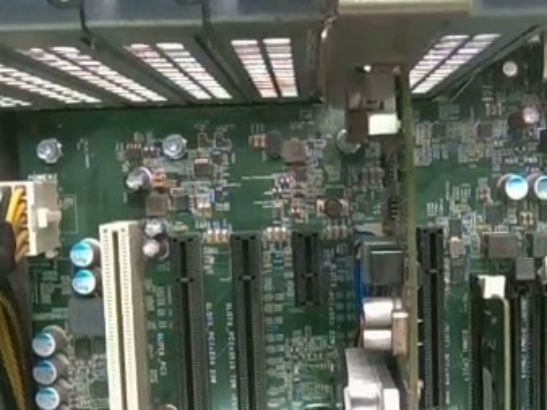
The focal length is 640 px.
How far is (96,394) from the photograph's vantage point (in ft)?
0.734

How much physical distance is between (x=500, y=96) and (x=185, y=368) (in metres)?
0.142

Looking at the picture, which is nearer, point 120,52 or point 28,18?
point 28,18

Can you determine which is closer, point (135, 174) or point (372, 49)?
point (372, 49)

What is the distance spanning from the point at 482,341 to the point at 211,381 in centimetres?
9.3

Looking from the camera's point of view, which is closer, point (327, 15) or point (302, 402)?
point (327, 15)

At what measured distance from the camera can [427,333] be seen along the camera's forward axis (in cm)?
21.2

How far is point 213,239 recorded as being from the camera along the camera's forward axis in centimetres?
22.0

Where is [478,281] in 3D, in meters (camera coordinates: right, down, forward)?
(0.067, 0.025, 0.205)

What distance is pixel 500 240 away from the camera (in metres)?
0.210

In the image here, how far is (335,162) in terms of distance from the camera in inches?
8.52

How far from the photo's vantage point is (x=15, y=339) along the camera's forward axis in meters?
0.213

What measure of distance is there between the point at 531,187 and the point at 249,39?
0.130 meters

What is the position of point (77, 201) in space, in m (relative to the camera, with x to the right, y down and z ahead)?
(-0.065, -0.001, 0.222)

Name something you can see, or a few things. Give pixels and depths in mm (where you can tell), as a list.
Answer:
- green motherboard [226,214]: 219 mm
- gpu [372,394]

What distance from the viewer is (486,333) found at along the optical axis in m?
0.203

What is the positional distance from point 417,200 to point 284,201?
45mm

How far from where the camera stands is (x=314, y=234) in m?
0.213
